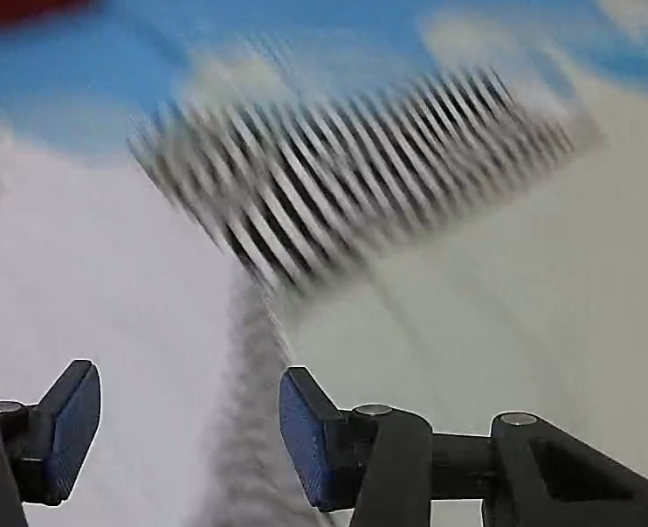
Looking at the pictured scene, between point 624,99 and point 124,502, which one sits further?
point 624,99

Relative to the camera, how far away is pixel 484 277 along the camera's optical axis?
0.409m

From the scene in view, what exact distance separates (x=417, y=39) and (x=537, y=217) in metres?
0.335

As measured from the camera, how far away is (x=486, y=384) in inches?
13.55

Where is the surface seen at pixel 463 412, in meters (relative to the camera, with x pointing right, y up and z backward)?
(0.074, -0.077, -0.332)

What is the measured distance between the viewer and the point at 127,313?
0.396m

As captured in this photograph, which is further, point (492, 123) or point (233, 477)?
point (492, 123)

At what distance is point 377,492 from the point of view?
7.5 cm

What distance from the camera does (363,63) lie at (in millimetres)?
667

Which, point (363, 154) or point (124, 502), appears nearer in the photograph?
point (124, 502)

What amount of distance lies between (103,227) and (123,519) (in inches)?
9.68

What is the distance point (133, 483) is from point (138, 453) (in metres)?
0.019

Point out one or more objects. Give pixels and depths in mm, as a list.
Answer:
- thin striped strip [250,427]: 329 mm
- bold striped garment [363,174]: 505 mm

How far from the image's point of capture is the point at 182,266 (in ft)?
1.412

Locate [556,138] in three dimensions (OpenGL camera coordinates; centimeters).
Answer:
(20.5, 10.3, -53.6)

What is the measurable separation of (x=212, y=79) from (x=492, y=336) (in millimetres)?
425

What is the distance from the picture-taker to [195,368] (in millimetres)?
361

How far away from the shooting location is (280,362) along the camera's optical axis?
1.191 feet
